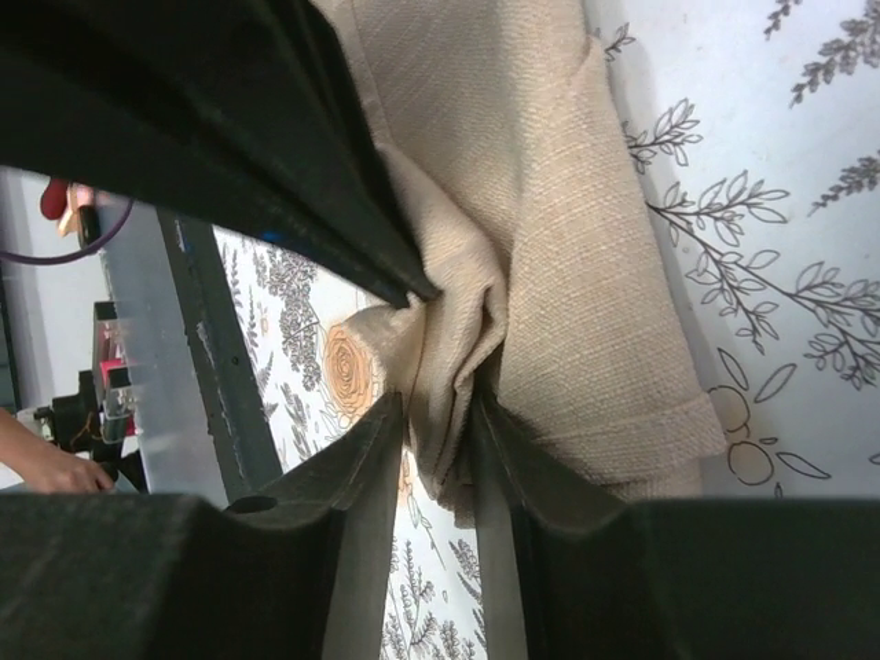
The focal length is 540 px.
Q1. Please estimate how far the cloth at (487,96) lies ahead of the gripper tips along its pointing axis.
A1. ~4.6 centimetres

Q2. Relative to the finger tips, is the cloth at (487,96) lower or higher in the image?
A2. higher

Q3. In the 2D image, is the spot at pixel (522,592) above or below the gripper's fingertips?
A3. below

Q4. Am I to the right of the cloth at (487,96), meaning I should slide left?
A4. no

